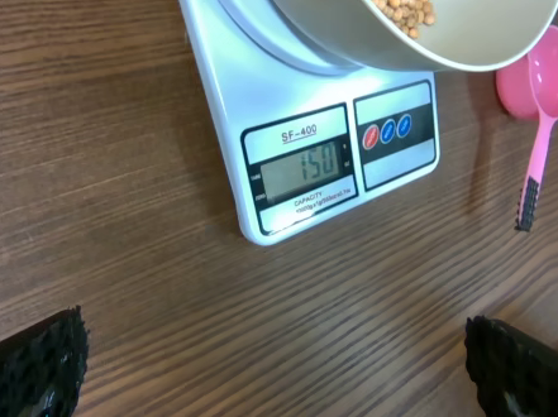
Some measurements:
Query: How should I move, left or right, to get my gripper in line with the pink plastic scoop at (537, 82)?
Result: Right.
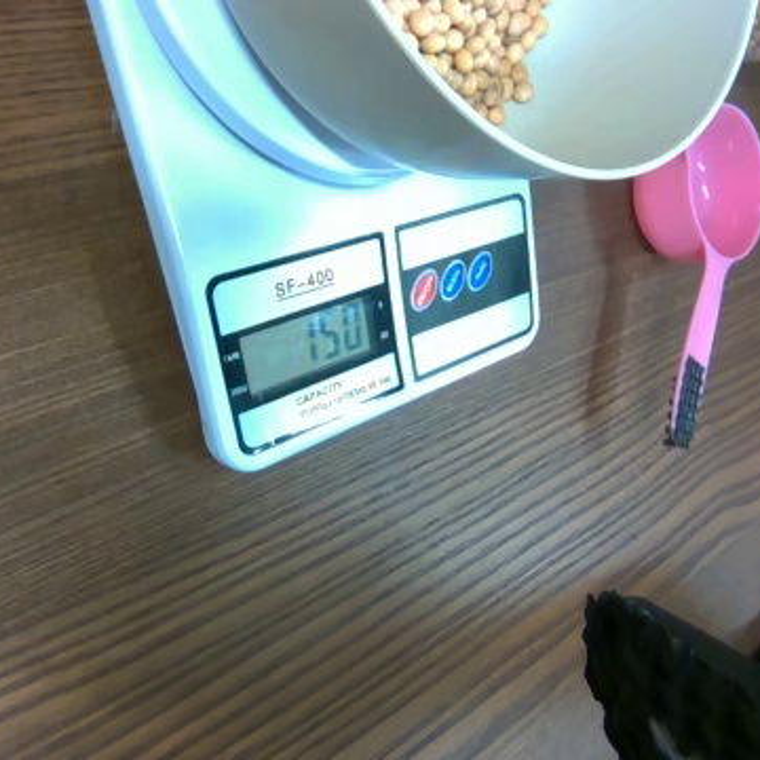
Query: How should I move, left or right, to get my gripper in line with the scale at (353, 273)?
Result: Right.
